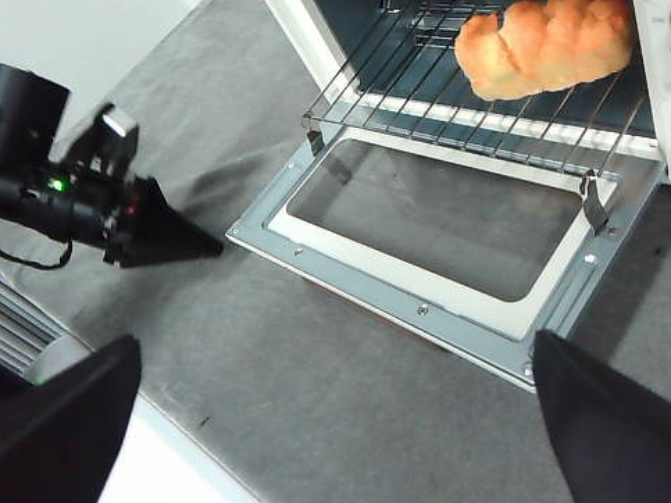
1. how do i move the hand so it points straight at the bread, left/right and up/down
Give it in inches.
right 5; up 1
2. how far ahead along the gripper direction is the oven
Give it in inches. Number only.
13
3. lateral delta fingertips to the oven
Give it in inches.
right 4
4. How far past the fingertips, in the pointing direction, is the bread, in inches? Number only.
11
